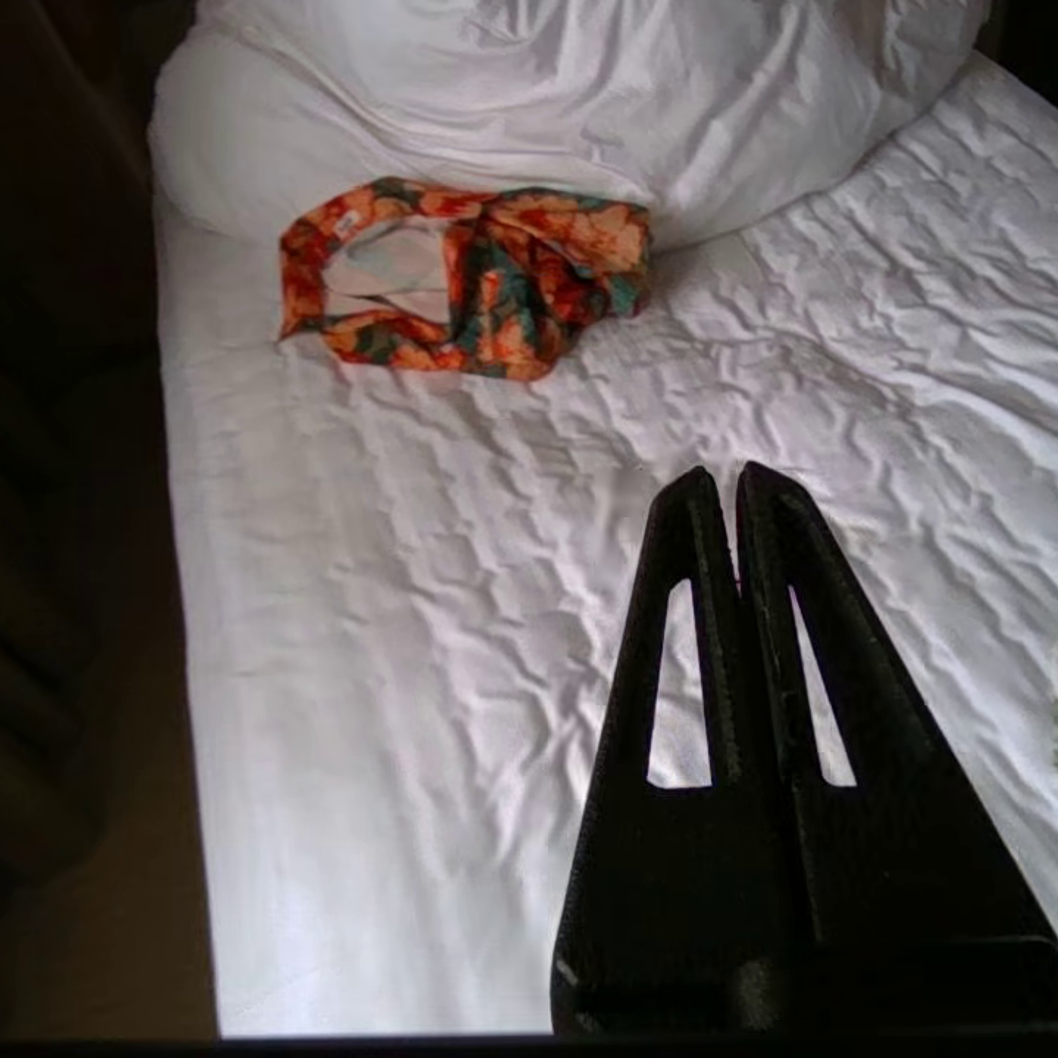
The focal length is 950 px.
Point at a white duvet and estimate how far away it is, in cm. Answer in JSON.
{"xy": [907, 343], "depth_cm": 98.6}
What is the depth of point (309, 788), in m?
0.782
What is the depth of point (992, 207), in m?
1.092
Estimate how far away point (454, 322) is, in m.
1.044
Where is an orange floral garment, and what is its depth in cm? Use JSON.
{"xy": [541, 247], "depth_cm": 102.7}
